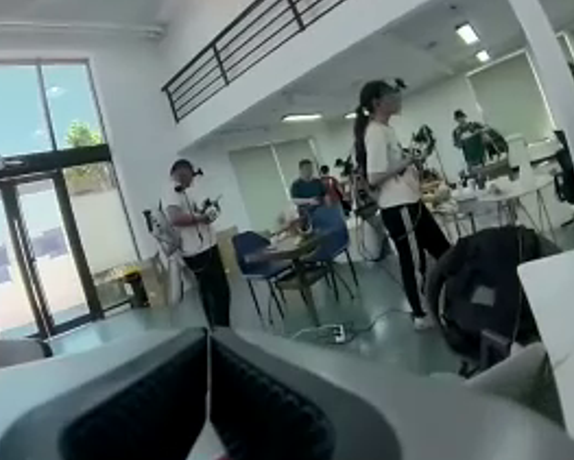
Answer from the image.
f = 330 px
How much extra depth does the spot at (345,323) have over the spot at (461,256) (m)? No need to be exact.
The spot at (345,323) is farther by 1.2 m.
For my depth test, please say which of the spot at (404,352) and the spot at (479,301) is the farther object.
That would be the spot at (404,352).
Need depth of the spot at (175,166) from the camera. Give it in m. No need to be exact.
It's 2.5 m away.
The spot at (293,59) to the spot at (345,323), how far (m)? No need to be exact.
The distance is about 3.1 m.
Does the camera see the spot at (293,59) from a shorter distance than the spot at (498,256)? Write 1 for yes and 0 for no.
0
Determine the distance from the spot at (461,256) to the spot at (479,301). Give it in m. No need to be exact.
Approximately 0.2 m.
